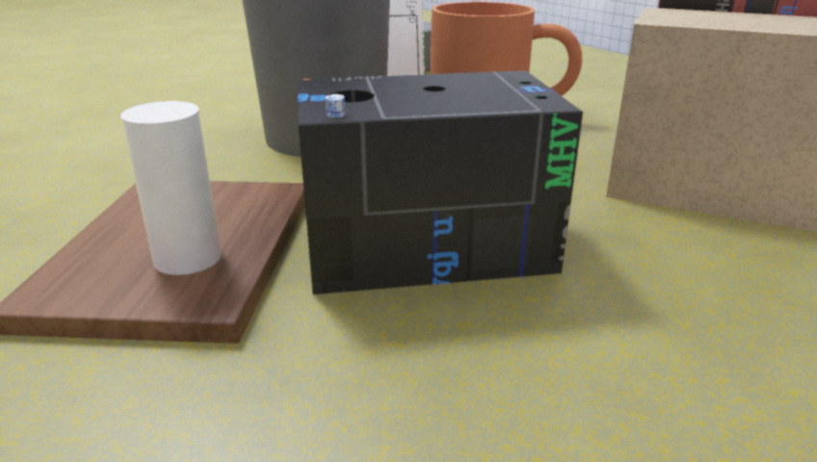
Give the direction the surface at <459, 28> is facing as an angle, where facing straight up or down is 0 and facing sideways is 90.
roughly 90°
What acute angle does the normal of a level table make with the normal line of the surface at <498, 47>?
roughly 90°
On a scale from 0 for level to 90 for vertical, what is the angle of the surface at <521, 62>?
roughly 90°
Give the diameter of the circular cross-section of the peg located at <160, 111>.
roughly 2.8 cm
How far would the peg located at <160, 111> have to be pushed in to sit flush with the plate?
roughly 6.5 cm
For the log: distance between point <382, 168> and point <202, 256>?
roughly 8.6 cm
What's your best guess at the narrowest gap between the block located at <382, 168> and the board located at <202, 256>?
roughly 0.6 cm
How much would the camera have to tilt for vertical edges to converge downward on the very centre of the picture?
roughly 62°
